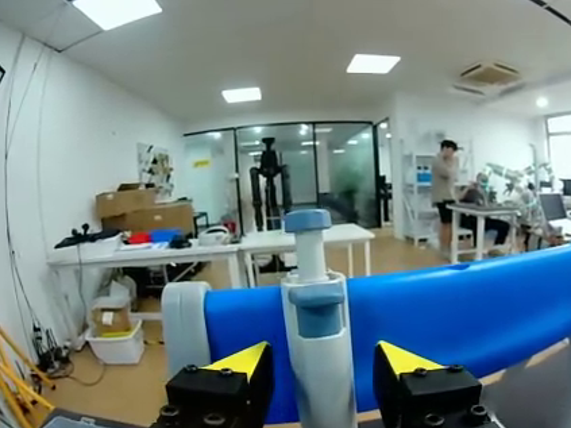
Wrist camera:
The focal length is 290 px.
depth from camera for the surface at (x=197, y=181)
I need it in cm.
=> Approx. 581.4 centimeters
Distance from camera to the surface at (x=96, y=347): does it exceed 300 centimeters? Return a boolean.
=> False
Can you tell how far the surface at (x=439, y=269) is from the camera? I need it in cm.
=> Approx. 13.0 centimeters
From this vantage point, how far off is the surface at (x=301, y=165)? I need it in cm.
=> Approx. 576.9 centimeters
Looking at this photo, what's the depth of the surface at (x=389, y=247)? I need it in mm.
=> Approx. 4151 millimeters
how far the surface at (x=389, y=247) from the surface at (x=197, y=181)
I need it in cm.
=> Approx. 399.0 centimeters
